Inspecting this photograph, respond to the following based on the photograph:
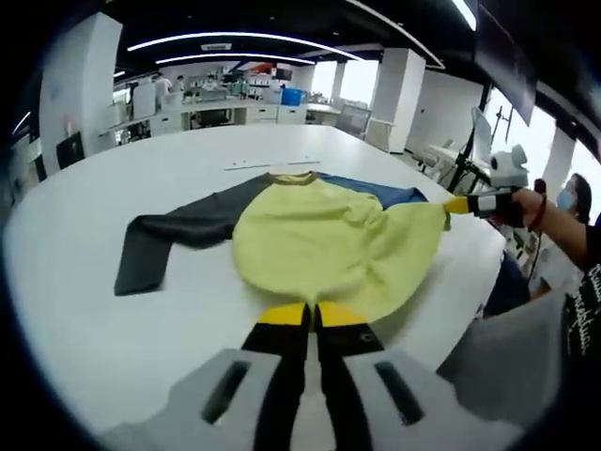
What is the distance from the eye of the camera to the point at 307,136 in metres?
0.87

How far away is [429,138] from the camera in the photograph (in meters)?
4.01

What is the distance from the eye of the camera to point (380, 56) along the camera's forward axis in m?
3.90

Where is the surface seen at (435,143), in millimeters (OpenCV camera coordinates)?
(3130, -1909, 3916)

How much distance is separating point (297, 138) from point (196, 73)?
6.56m

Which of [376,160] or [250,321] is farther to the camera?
[376,160]

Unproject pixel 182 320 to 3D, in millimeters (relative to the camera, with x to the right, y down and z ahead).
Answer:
(-144, 115, 171)

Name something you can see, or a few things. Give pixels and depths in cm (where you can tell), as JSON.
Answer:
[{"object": "dark grey sleeve", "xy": [175, 240], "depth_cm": 26.2}, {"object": "pillar", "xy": [394, 89], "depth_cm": 335.3}, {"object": "white table", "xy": [84, 282]}, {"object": "blue sleeve", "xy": [376, 194]}]

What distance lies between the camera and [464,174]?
71.7cm

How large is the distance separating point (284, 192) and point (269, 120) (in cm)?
219.2

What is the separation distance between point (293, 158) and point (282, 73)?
204.98 inches

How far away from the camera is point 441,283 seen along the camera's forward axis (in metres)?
0.27

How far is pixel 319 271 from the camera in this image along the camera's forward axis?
25.1cm

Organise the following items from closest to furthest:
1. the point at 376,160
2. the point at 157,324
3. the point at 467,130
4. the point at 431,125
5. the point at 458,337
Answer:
the point at 157,324 < the point at 458,337 < the point at 376,160 < the point at 467,130 < the point at 431,125

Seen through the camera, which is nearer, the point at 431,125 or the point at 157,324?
the point at 157,324

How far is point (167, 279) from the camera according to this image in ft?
0.68

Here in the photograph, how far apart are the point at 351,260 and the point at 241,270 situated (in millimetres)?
149

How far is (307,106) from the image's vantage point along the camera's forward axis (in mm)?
2612
